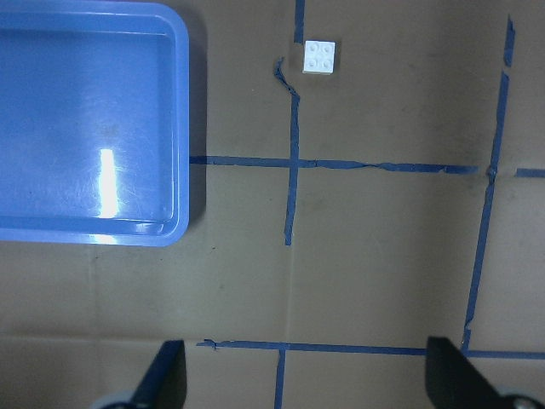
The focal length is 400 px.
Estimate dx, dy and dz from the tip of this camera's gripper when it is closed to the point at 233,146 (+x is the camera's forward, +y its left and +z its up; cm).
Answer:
(30.8, 6.0, 12.7)

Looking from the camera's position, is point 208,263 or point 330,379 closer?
point 208,263

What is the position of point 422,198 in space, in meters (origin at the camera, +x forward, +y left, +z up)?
(0.481, -0.180, 0.008)

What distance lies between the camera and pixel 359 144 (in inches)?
18.40

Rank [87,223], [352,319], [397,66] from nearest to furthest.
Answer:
[397,66], [87,223], [352,319]

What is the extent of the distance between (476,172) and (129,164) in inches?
16.35

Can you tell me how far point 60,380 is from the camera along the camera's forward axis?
1.763ft

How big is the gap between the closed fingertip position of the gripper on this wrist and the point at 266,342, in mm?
383

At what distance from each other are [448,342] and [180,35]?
1.273ft

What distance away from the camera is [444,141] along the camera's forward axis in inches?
18.37

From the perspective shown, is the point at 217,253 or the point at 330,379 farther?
the point at 330,379

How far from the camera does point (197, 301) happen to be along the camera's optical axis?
1.676 feet

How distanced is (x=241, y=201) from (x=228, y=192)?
1.9 cm

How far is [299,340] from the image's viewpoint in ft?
1.713

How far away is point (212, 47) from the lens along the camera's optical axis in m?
0.445

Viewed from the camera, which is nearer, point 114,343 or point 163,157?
point 163,157

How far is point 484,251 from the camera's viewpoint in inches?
19.48

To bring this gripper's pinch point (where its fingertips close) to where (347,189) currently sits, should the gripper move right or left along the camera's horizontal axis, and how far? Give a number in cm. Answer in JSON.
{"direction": "right", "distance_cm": 7.7}

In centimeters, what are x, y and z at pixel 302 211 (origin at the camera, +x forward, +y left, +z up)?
(48.5, -3.5, -0.9)

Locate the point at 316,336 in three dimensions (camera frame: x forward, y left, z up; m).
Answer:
(0.520, -0.055, -0.173)

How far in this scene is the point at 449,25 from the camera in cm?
43.9

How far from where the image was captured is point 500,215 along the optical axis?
48.5 centimetres

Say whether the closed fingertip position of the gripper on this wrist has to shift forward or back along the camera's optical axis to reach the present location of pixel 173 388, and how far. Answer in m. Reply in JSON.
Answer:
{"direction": "back", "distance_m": 0.031}

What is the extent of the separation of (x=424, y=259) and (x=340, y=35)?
0.943 ft

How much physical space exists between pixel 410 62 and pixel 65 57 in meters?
0.390

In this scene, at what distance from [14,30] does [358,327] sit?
1.780 ft

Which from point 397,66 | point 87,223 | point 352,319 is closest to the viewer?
point 397,66
